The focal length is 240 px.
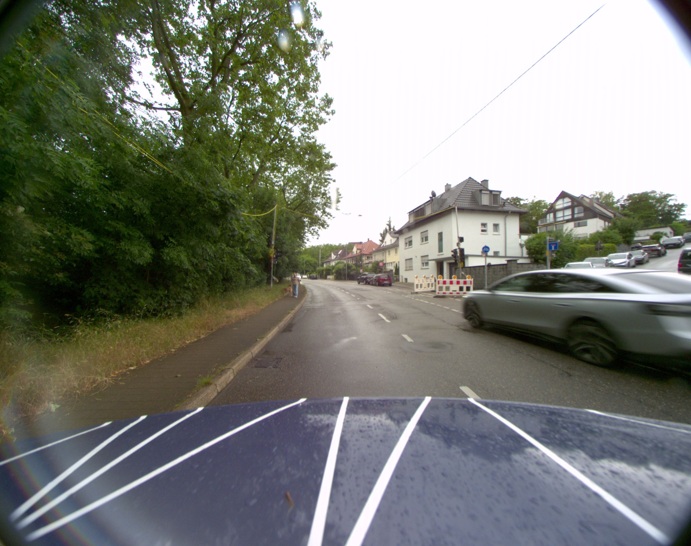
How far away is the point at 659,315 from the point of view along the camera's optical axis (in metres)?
2.96

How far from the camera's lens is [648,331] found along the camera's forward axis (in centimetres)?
299

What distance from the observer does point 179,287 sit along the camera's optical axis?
661 centimetres

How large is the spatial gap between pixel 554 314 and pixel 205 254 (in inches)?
293

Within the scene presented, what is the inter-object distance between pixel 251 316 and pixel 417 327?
579 cm

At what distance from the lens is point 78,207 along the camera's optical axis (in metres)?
3.94

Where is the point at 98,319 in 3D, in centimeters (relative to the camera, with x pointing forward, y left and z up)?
(459, 470, -83)

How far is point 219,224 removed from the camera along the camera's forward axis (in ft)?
21.0

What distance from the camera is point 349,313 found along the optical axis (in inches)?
396

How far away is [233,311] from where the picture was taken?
900 cm

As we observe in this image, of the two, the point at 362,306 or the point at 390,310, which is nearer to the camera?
the point at 390,310

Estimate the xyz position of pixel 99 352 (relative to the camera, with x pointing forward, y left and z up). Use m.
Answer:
(3.55, 3.62, -1.13)

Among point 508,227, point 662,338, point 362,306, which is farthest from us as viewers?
point 508,227

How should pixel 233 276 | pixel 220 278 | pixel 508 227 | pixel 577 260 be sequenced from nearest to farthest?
pixel 220 278, pixel 233 276, pixel 577 260, pixel 508 227

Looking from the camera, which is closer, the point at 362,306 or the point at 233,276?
the point at 233,276

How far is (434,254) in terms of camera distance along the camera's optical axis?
27.1 m

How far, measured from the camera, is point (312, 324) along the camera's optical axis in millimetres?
8108

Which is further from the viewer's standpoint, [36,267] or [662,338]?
[36,267]

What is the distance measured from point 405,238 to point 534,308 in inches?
1201

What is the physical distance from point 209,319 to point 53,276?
297cm

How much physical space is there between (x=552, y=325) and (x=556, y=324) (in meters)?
0.10

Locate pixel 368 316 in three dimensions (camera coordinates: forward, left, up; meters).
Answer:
(9.46, -0.84, -1.57)

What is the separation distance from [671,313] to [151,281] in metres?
10.6
